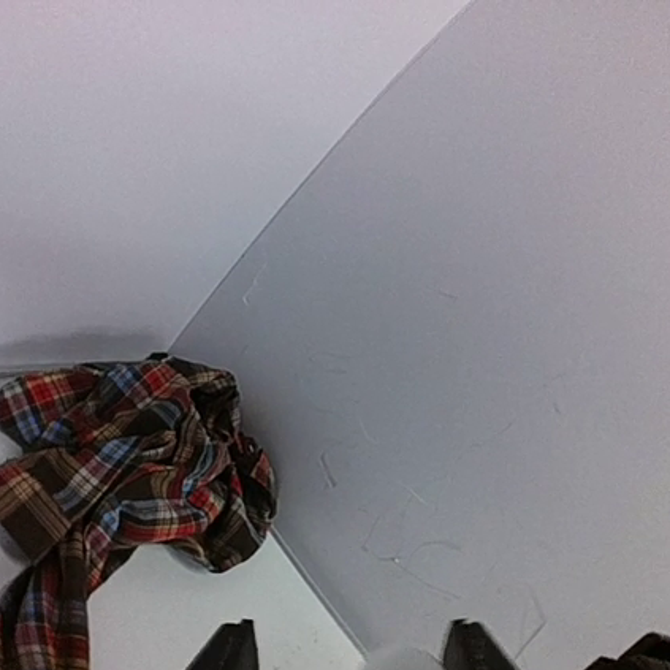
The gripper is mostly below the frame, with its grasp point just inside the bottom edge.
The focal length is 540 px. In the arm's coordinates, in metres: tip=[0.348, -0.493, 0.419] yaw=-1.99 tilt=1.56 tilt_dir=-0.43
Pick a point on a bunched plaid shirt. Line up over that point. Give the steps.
Bunched plaid shirt: at (119, 460)
Spot straight below the gripper: below the image
Offset right in the image: about -0.034 m
Offset up in the image: about 0.327 m
Image right, in the arm's axes = (cos(yaw), sin(yaw)) = (cos(-1.99), sin(-1.99)) = (-0.407, -0.913)
Image up, in the arm's axes = (-sin(yaw), cos(yaw)) = (0.913, -0.407)
Move = offset right * image right + offset up * image up = -0.034 * (-0.407, -0.913) + 0.327 * (0.913, -0.407) = (0.312, -0.102) m
Goal = tip + move = (0.348, -0.493) + (0.312, -0.102) = (0.660, -0.595) m
Length of the move = sqrt(0.312^2 + (-0.102)^2) = 0.328 m
Lined up before moving (within 0.02 m)? 0.328 >= 0.02, so no
